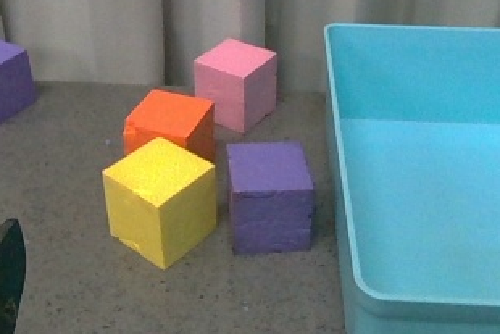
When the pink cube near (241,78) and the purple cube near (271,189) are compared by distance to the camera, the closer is the purple cube.
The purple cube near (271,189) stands 0.06 metres high.
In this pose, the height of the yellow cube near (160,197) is 0.06 metres.
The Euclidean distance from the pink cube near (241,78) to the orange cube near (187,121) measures 0.10 metres.
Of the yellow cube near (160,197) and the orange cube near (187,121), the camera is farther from the orange cube.
